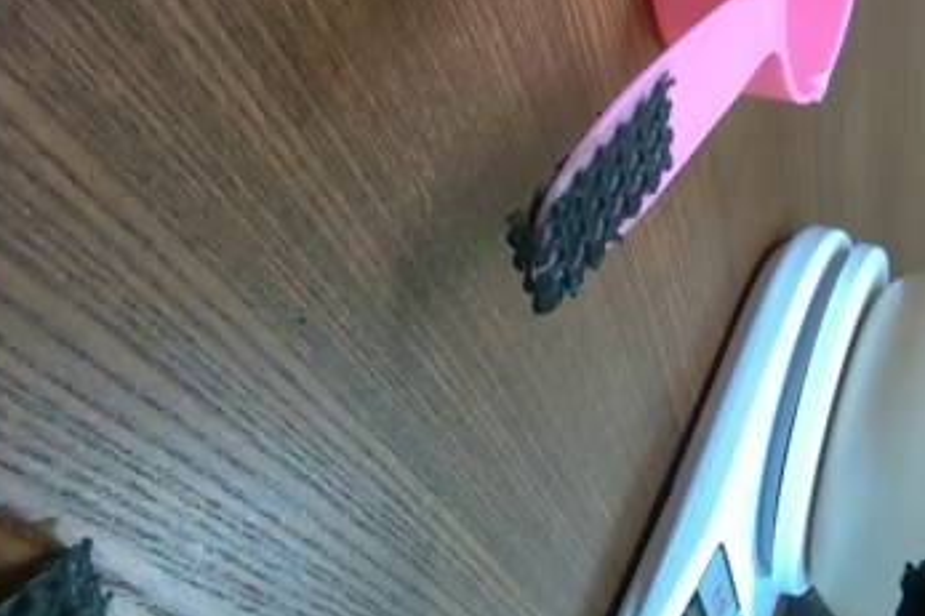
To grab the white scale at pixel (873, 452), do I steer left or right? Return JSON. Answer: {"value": "right"}
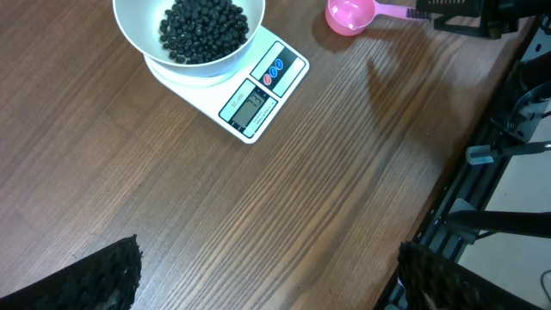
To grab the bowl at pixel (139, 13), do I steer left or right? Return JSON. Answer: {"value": "left"}
